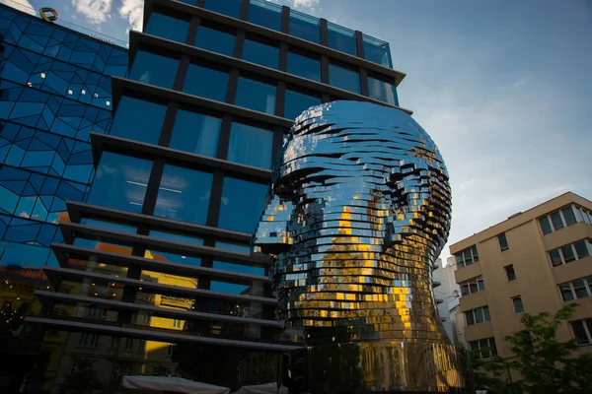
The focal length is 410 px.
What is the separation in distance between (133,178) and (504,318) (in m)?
24.4

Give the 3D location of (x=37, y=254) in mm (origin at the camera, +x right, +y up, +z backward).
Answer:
(-15373, -3439, -24234)

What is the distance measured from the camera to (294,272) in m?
4.06

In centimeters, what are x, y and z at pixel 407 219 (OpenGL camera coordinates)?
(113, -23, -415)

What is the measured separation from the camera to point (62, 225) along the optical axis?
1741 centimetres

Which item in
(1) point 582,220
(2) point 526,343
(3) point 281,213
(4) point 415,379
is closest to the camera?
(4) point 415,379

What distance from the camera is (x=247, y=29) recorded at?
84.7 ft

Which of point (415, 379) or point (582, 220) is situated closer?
point (415, 379)

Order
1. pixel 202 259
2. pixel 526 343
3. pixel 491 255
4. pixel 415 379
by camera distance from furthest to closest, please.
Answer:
pixel 491 255, pixel 202 259, pixel 526 343, pixel 415 379

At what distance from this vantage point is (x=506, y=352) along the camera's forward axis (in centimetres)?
2566

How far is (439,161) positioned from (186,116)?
64.6 feet

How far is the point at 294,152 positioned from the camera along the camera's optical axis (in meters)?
4.59

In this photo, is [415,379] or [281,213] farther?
[281,213]

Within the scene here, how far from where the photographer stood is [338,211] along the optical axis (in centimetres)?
407

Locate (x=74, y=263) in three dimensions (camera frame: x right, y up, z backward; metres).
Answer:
(-9.79, -2.94, -17.98)

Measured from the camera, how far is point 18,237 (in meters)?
24.8

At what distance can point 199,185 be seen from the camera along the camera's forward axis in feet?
68.3

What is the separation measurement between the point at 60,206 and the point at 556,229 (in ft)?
106

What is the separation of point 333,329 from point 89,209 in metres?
17.3

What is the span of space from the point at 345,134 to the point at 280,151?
87cm

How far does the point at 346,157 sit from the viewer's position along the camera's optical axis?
14.5 feet

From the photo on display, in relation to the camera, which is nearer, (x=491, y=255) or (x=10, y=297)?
(x=10, y=297)

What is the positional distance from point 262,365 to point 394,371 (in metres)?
16.5
